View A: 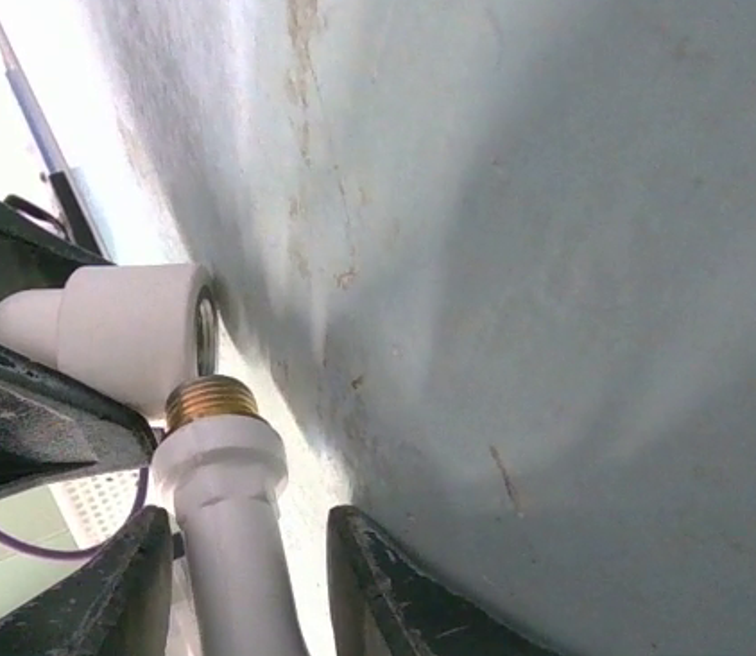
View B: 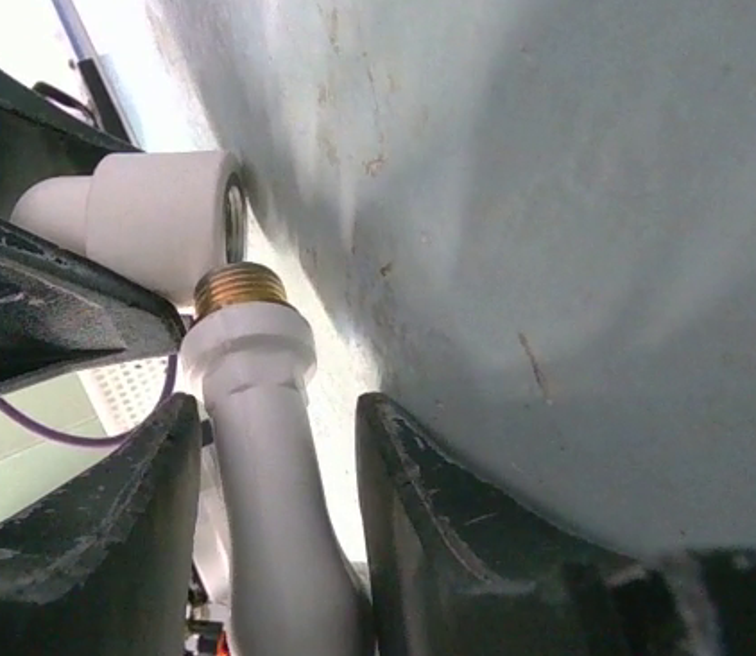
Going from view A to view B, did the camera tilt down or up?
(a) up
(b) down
(b)

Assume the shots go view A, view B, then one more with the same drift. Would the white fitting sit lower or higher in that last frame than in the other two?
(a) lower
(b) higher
(b)

